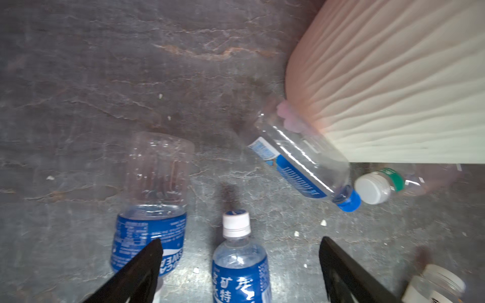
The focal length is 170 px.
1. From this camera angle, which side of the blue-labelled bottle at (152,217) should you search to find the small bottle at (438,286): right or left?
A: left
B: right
B
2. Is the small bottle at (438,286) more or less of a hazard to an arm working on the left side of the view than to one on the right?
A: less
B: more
A
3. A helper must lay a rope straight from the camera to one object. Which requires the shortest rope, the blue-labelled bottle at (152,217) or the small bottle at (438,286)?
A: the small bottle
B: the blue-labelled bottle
B
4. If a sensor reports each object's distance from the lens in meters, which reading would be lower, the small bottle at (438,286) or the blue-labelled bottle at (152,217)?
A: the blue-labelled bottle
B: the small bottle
A
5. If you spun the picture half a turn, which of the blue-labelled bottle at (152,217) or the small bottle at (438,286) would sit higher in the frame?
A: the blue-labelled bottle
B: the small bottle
B
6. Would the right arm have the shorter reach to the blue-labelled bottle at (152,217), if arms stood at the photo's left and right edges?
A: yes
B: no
B
